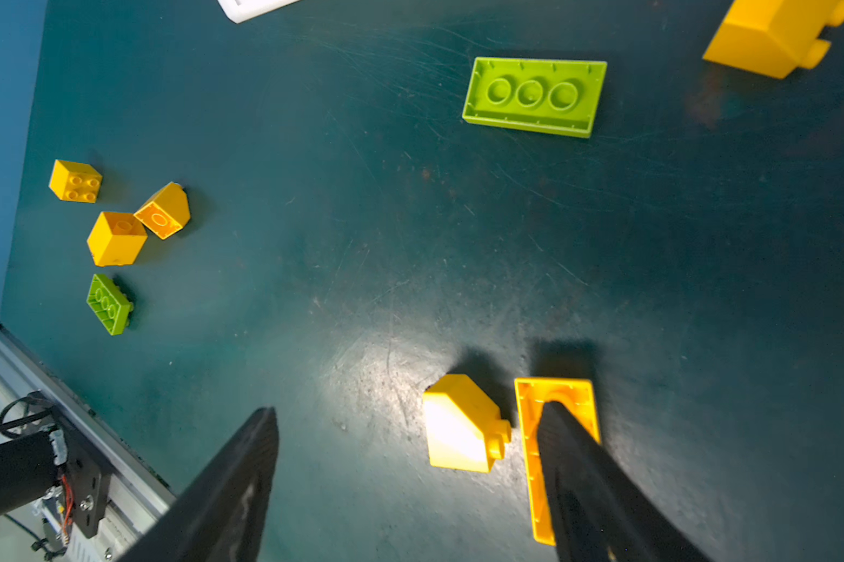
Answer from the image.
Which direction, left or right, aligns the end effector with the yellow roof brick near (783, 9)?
Right for the yellow roof brick near (783, 9).
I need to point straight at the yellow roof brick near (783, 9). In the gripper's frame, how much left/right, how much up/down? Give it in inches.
It's 5.3 inches to the right and 3.8 inches up in the gripper's frame.
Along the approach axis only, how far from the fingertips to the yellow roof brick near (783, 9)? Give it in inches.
Approx. 3.4 inches.
